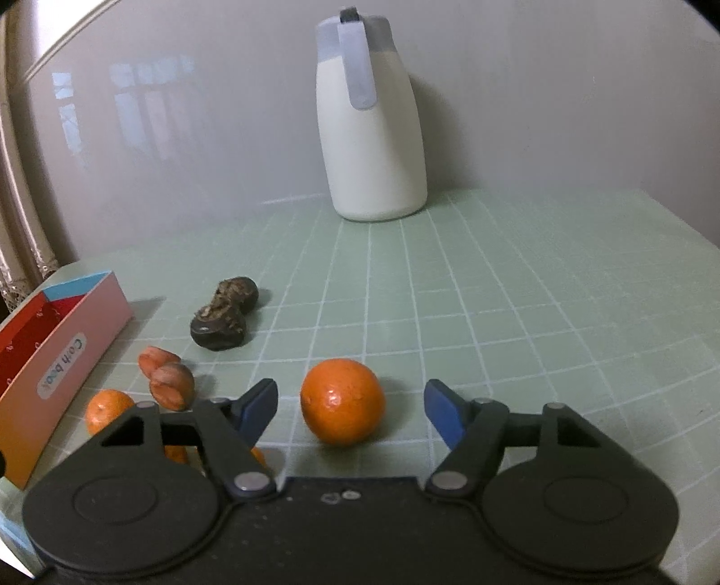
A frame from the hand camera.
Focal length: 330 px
The distance from the camera to the spot at [120, 276] is 445 millimeters.
Of the spot at [515, 60] and the spot at [83, 407], the more remote from the camera is the spot at [515, 60].
The camera depth at the spot at [435, 187] is 503 millimeters.
The spot at [167, 365] appears at a camera distance of 196 millimeters.
The distance between the lens and the spot at [409, 146] is 369 millimeters.
The camera depth at the spot at [484, 101] is 414 millimeters.
